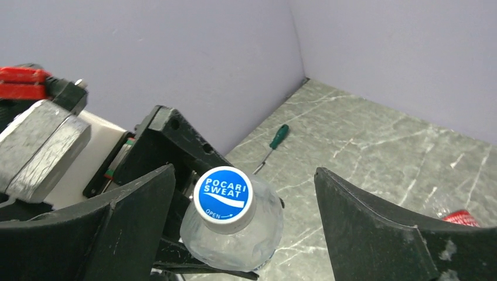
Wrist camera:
- How wide does the round blue-white plastic cap measure? Reply in plain English.
- That'd be about 2.8 cm.
- Which of the green screwdriver and the round blue-white plastic cap is at the front, depth-wise? Reply in plain English.
- It's the round blue-white plastic cap.
